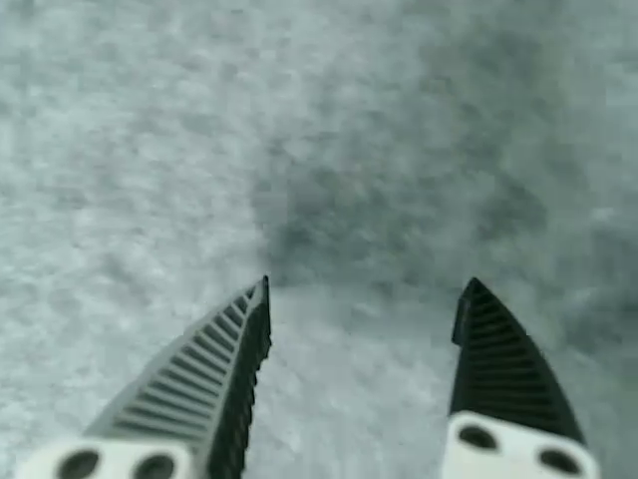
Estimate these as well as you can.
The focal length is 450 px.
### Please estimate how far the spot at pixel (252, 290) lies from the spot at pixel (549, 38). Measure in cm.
Roughly 9.4 centimeters

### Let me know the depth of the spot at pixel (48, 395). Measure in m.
Roughly 0.141 meters

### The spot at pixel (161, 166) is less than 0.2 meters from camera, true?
Yep

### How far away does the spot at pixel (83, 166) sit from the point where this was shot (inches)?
Roughly 4.7 inches

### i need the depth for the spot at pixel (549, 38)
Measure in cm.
Roughly 10.6 centimeters

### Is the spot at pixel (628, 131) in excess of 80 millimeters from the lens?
Yep

